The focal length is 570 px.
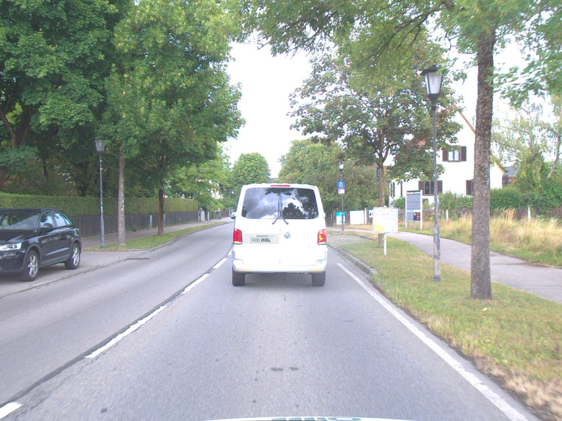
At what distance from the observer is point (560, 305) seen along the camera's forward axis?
861 cm

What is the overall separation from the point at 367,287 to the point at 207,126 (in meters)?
14.0

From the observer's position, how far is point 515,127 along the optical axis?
3940 cm

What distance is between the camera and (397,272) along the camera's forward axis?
1286cm

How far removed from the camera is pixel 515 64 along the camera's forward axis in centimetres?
615

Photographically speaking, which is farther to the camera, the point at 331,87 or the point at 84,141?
the point at 84,141

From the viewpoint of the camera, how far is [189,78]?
21373 mm

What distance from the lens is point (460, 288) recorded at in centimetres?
1004

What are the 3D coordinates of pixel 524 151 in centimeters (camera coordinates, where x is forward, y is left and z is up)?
(3824, -1650, 385)

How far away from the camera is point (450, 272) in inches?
514

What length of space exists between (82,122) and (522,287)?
51.4ft

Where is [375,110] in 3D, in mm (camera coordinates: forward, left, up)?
(18147, -3037, 3053)

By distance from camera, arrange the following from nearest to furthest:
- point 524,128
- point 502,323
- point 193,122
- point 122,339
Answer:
point 122,339
point 502,323
point 193,122
point 524,128

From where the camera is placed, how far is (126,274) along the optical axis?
1392 cm

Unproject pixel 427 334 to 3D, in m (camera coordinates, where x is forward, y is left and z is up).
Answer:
(6.98, -1.81, -1.46)

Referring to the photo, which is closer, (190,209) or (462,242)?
(462,242)

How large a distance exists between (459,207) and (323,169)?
1055cm

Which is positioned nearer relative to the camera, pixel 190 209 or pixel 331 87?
pixel 331 87

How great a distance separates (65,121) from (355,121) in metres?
10.3

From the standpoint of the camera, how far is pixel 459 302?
28.2 ft

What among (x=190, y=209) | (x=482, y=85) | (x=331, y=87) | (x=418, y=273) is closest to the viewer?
(x=482, y=85)

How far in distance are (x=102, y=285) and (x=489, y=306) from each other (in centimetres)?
781

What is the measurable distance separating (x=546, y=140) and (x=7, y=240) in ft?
117
